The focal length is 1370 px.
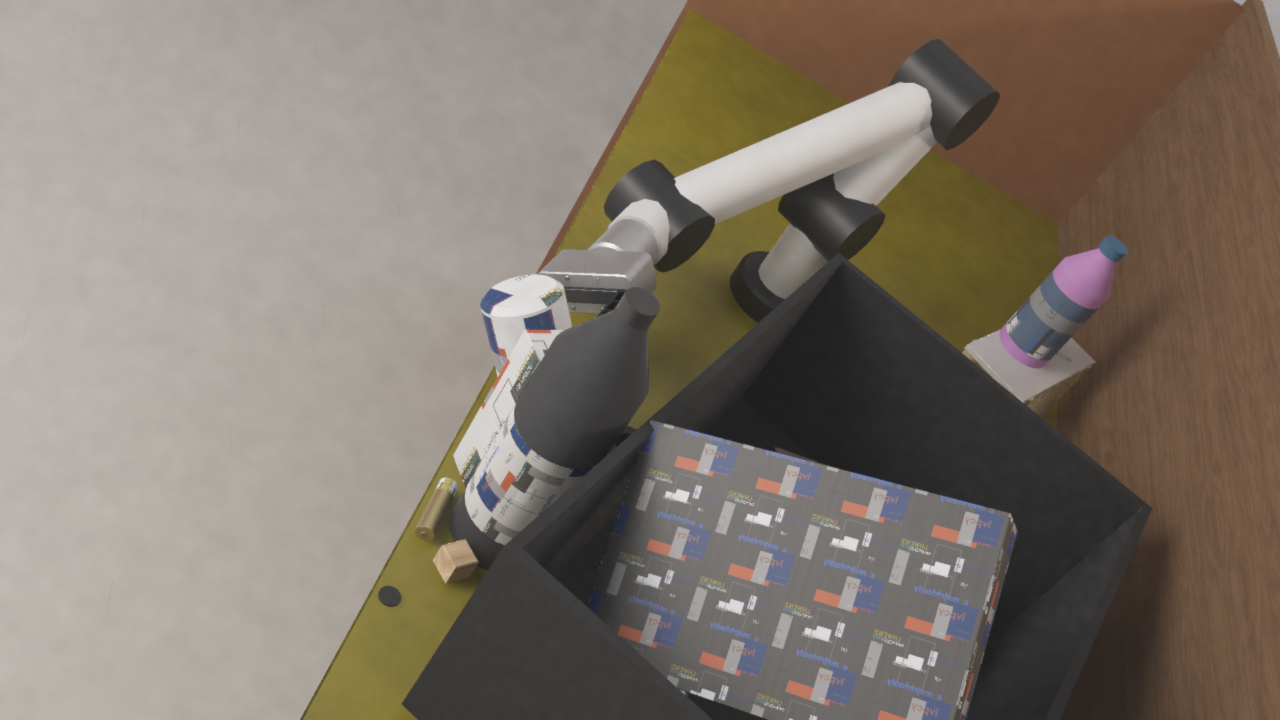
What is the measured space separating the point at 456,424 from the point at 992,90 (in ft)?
3.655

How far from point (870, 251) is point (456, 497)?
83.9 cm

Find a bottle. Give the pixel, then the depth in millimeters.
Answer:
(1062, 304), 1606 millimeters

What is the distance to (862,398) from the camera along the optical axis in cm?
146.2

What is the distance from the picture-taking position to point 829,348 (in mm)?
1457

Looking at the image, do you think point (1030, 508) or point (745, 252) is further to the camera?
point (745, 252)

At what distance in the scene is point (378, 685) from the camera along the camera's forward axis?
1.094 meters

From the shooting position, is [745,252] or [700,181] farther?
[745,252]

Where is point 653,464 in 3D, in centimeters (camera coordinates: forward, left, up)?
(109.7, -1.1, -8.3)

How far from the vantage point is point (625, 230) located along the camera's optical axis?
4.696 feet

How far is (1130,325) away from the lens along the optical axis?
5.740 feet

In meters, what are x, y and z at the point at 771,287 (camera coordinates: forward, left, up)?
(1.649, -0.158, 0.087)

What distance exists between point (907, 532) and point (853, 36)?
4.149 ft

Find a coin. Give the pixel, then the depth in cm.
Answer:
(389, 596), 115.3 cm

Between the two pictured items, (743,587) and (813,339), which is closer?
(743,587)

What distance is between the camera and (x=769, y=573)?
103.6cm

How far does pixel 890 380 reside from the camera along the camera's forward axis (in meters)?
1.435

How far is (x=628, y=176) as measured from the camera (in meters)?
1.498

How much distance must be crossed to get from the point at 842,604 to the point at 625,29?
266.3cm
